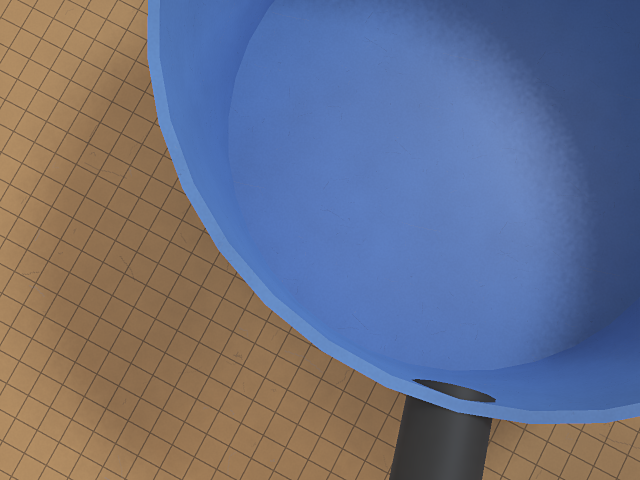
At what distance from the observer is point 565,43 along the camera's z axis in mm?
298

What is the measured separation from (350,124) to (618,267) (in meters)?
0.119

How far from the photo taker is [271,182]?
0.957 ft

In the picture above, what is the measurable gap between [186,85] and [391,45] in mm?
113

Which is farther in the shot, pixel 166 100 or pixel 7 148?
pixel 7 148

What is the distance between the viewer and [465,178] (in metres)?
0.292

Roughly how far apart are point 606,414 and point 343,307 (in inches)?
5.06

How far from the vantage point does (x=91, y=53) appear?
303 millimetres

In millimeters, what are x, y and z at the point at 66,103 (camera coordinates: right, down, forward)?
(-104, -56, 300)

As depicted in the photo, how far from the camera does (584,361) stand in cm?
24.9

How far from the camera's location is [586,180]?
0.956 feet

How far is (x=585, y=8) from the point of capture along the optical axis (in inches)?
11.80

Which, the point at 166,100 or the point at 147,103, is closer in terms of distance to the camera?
the point at 166,100

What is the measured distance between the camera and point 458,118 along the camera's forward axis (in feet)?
0.966

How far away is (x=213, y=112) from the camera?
260 mm

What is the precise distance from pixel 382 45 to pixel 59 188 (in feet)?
0.468

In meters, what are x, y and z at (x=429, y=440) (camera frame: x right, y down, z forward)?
(0.026, 0.047, 0.172)

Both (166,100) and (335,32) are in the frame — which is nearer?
(166,100)

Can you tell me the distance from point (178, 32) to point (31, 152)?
0.123m

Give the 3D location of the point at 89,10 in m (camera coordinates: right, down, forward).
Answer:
(-0.096, -0.095, 0.305)
